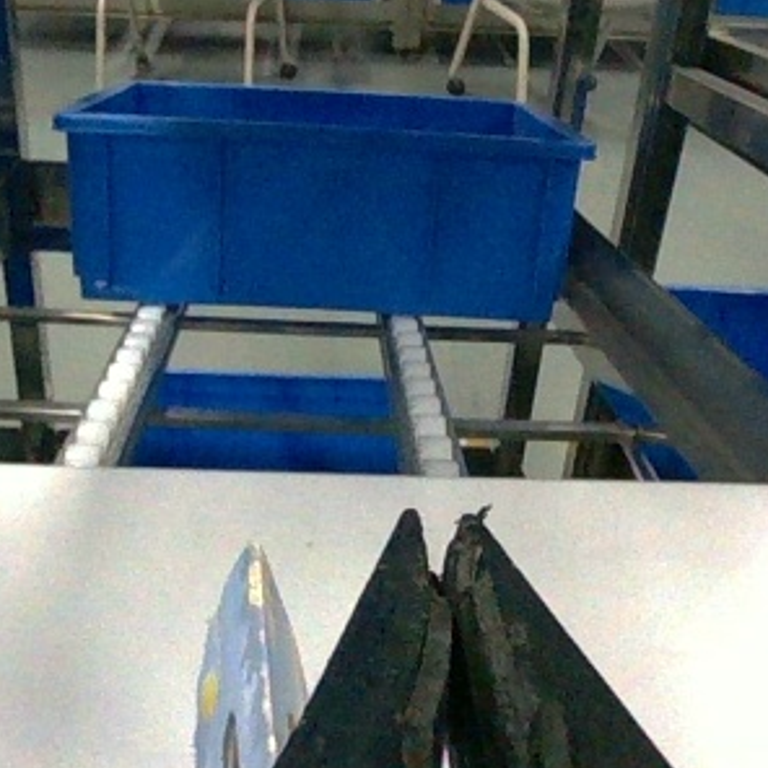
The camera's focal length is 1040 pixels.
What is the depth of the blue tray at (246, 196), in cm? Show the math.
Actual size ~ 44.1 cm
Edges: (70, 187), (570, 213)
Size in the image = sqrt((570 - 70)**2 + (213 - 187)**2) = 501 px
Distance = focal length * actual size / size in the image = 1040 * 44.1 / 501 = 91.5 cm
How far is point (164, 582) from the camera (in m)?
0.46
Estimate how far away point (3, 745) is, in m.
0.38
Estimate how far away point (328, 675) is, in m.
0.08
